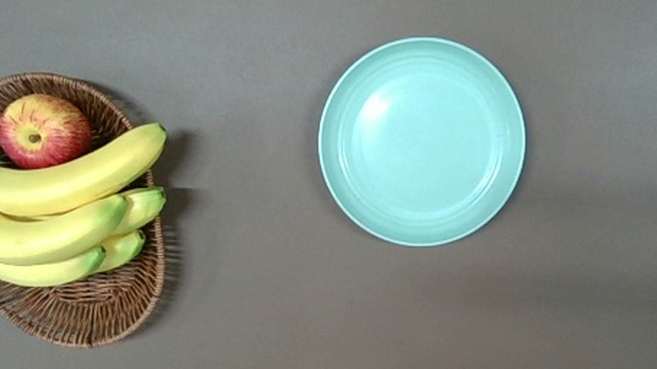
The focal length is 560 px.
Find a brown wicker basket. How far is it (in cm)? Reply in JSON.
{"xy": [93, 311], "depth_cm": 60.3}
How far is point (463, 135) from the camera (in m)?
0.55
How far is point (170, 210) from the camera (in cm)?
58.6
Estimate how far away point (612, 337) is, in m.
0.60
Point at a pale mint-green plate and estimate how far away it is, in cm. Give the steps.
Position in the image: (421, 123)
Edge pixels: (421, 38), (421, 245)
Span in pixels = 245 - 38 = 207 px
True span ~ 19.7 cm
Distance from the camera = focal length * true span / span in pixels = 560 * 19.7 / 207 = 53.3 cm
